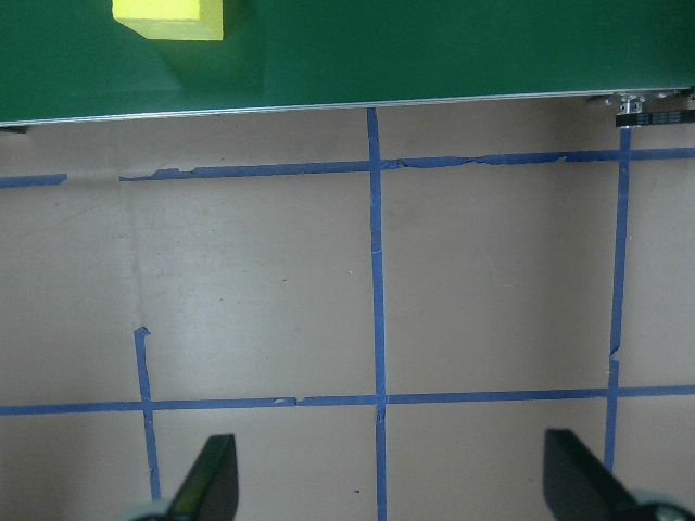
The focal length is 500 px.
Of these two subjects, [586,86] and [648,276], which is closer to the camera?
[586,86]

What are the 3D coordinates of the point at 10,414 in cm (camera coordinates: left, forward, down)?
(36.5, 53.4, 16.5)

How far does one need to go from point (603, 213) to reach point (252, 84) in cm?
34.9

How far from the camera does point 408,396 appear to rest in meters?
0.522

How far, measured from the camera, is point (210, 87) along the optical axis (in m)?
0.406

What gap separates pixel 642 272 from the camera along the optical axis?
1.630 feet

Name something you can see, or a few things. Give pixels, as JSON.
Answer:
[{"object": "yellow block", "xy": [168, 16]}]

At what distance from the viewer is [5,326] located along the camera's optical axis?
0.518 metres

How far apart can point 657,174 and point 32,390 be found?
2.202 feet

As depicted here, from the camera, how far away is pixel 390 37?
15.73 inches

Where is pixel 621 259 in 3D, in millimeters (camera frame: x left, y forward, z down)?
(-266, 495, 0)

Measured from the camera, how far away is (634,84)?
1.315 feet

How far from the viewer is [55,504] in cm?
55.0

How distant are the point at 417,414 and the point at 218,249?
266 millimetres

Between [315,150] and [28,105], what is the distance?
24.3 cm

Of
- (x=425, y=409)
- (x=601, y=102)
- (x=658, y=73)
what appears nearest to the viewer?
(x=658, y=73)

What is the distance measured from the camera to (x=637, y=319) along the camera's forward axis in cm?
50.5

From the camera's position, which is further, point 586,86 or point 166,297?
point 166,297
